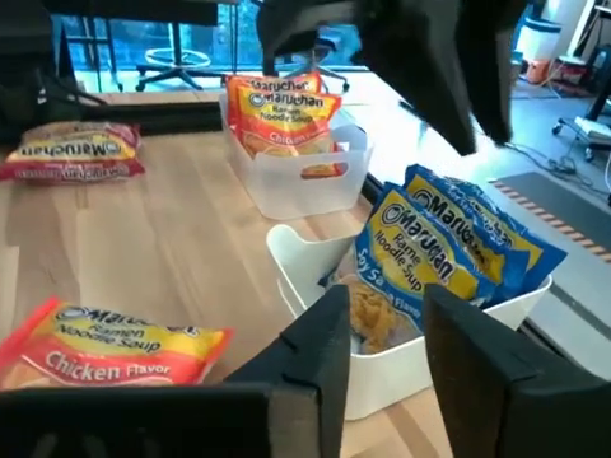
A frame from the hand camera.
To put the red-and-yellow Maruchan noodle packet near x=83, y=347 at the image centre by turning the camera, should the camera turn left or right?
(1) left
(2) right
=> 1
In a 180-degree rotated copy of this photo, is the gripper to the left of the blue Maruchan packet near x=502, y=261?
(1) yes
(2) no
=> 2
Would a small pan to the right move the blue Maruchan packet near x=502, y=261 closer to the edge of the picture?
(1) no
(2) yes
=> 1
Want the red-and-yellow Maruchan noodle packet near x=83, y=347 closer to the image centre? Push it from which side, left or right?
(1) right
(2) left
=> 2
